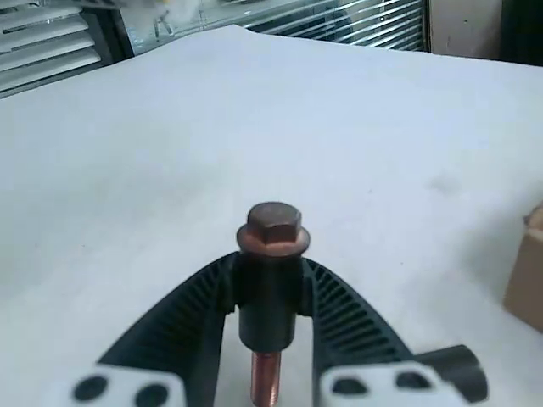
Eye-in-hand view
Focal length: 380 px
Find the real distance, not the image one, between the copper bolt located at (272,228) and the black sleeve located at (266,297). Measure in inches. About 0.8 inches.
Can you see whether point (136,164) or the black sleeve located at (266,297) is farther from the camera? That would be point (136,164).
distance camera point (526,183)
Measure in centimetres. Maybe 21.9 centimetres.
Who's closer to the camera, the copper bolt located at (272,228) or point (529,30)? The copper bolt located at (272,228) is the nearer one.
